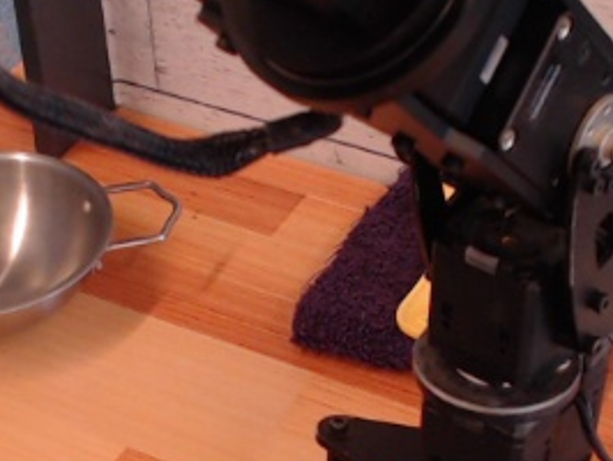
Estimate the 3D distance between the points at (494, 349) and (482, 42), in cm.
11.1
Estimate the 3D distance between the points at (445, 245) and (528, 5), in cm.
7.2
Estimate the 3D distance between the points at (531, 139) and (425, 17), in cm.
5.5
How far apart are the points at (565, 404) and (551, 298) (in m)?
0.030
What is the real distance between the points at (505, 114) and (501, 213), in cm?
6.4
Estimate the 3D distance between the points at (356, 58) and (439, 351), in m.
0.124
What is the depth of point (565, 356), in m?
0.330
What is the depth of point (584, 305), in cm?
30.5
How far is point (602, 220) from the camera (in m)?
0.293
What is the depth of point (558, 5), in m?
0.256
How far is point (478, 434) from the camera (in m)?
0.337
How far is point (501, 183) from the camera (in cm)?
27.1
